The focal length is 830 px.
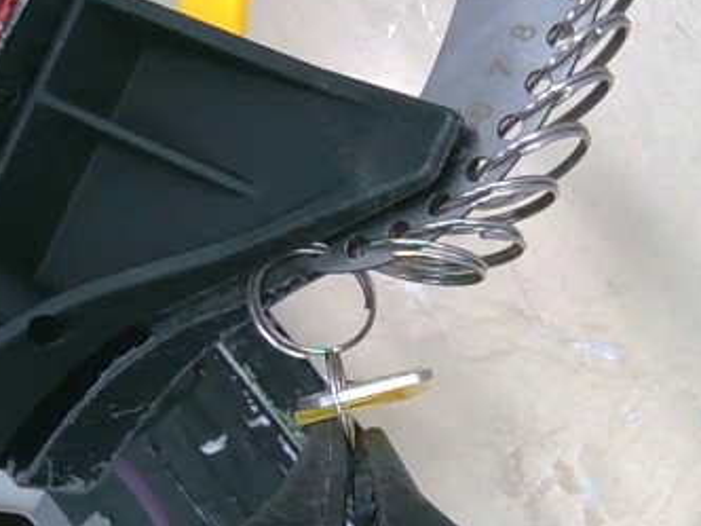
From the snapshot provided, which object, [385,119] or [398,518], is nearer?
[398,518]

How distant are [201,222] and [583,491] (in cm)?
31.7

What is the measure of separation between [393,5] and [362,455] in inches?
14.25

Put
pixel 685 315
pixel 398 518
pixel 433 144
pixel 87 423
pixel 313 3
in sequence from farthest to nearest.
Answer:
pixel 313 3 > pixel 685 315 > pixel 87 423 > pixel 433 144 > pixel 398 518

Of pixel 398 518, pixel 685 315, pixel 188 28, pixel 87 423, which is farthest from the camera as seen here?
pixel 685 315

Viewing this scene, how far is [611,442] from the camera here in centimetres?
40.7

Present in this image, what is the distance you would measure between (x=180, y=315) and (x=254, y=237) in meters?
0.03

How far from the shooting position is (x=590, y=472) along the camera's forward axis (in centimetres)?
40.8

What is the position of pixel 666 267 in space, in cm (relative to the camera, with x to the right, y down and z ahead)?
(15.5, 0.2, 40.8)

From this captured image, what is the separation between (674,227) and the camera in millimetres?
409

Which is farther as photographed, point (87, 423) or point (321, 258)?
point (87, 423)

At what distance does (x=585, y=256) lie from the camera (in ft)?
1.37

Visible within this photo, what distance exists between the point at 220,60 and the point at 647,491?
335 millimetres

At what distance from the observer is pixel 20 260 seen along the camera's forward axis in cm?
16.4

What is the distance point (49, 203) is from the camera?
0.539 feet

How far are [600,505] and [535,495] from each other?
0.03 metres

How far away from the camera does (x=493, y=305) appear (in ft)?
1.39

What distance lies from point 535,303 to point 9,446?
0.974 feet

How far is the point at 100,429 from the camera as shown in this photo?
0.18 metres

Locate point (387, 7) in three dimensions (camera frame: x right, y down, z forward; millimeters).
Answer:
(19, -132, 447)

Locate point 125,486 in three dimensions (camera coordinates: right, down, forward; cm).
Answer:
(-12.5, 12.4, 45.1)

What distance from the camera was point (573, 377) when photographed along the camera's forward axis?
1.356ft

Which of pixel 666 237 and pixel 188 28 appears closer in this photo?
pixel 188 28
